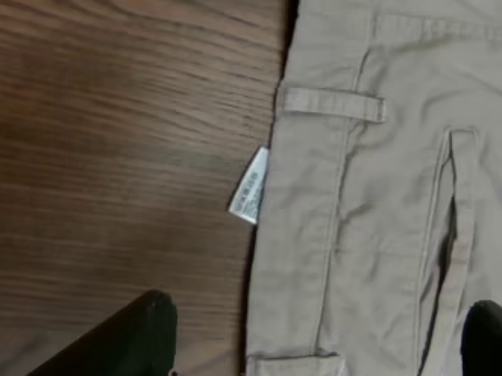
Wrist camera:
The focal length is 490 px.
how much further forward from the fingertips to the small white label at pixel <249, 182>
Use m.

0.15 m

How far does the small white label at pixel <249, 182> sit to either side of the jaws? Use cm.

Left 4 cm

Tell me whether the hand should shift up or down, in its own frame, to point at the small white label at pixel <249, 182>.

Down

